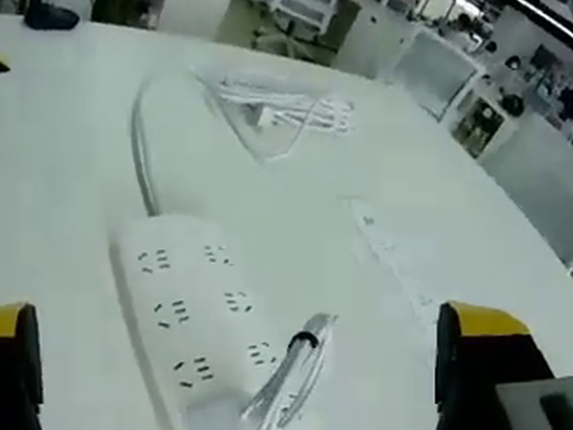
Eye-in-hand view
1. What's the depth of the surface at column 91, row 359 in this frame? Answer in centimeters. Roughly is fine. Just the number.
22
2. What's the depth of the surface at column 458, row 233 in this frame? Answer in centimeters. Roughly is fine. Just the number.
57
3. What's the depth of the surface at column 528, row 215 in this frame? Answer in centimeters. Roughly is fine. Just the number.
93
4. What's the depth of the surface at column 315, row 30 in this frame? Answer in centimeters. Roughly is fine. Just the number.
290
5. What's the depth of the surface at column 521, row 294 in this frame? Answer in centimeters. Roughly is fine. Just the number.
53
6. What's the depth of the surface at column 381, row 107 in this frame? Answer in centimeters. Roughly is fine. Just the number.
83
